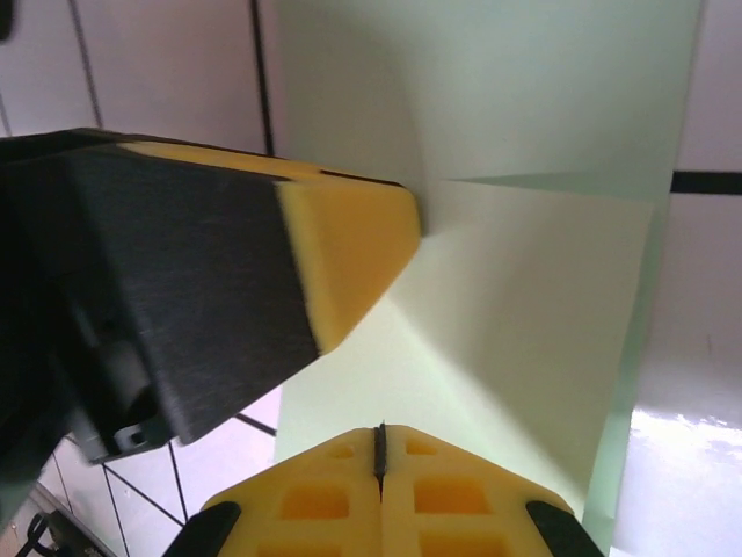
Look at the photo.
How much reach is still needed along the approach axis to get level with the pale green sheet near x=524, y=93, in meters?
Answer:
About 0.032 meters.
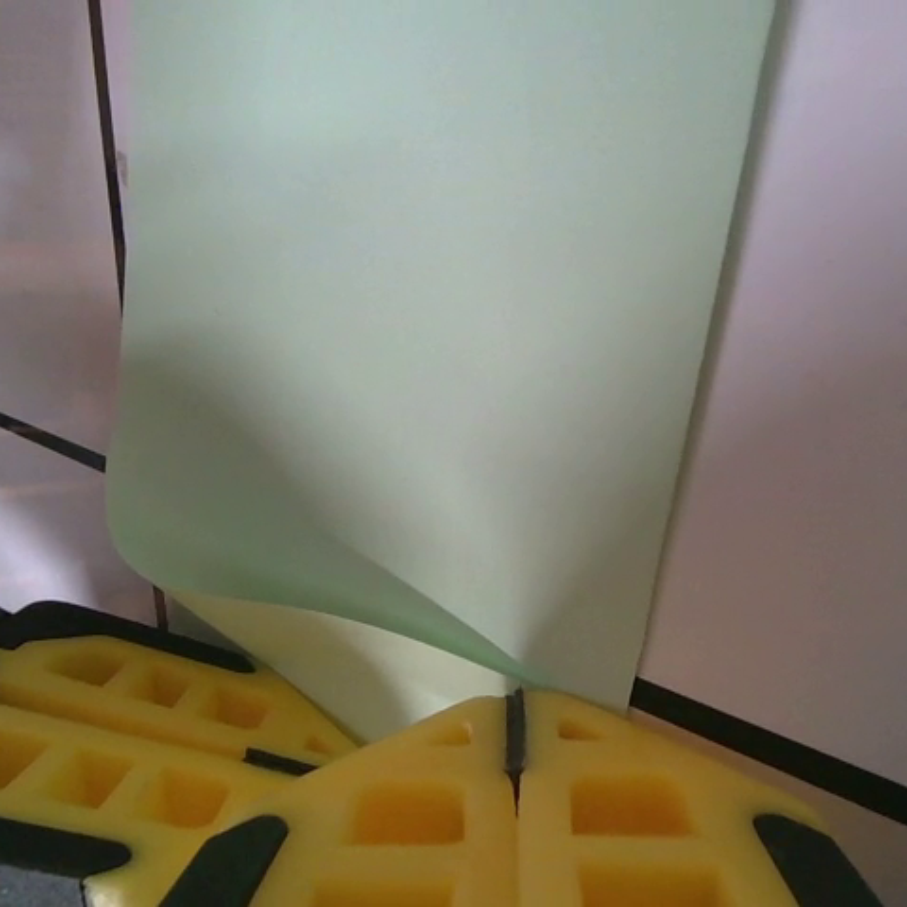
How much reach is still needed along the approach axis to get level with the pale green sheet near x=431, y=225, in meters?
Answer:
About 0.022 meters.
